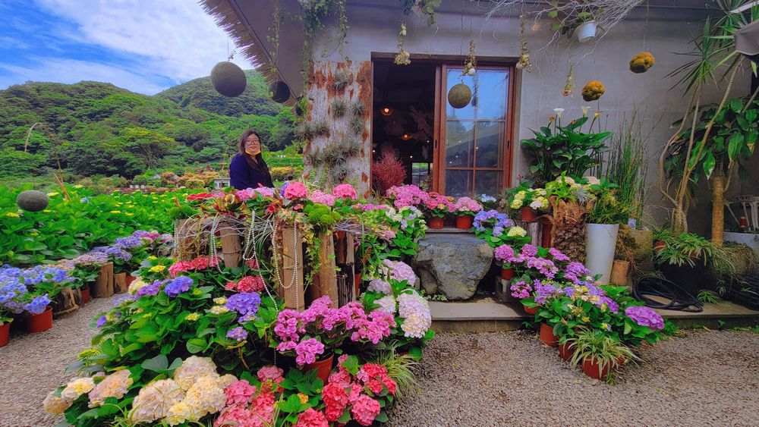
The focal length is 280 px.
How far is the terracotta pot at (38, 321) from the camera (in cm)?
218.4
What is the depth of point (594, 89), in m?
2.846
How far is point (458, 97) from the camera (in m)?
3.102
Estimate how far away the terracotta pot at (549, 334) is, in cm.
208.6
